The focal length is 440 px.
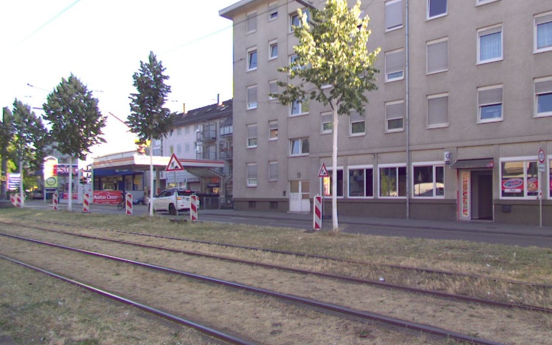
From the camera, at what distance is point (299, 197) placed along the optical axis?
1107 inches

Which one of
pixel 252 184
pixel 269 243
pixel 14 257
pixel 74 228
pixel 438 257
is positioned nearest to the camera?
pixel 438 257

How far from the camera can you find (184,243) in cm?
1260

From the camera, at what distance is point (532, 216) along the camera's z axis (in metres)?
17.7

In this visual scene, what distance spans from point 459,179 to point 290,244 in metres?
12.3

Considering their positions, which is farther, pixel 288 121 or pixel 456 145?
pixel 288 121

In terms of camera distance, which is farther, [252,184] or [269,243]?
[252,184]

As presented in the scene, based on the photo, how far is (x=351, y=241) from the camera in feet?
37.7

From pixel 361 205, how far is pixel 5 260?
59.0 feet

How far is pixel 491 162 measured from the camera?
18781 millimetres

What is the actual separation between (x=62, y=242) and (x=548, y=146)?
60.3 ft

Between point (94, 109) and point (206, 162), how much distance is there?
25250mm

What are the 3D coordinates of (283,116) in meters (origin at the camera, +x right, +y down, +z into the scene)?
(0.55, -3.62, 29.15)

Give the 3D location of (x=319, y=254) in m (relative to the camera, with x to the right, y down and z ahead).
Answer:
(1.00, 1.79, 9.73)

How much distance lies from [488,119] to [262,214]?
15311 millimetres

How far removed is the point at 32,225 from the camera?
70.7 ft

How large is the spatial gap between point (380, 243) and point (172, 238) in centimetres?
683

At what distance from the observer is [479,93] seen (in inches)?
770

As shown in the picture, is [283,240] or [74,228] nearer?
[283,240]

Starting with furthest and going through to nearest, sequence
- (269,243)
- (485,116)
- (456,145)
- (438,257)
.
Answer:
(485,116)
(456,145)
(269,243)
(438,257)

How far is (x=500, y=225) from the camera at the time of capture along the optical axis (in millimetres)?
18102

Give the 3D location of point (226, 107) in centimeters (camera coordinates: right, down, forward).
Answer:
(-692, -902, 6362)

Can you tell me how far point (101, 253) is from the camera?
10898mm
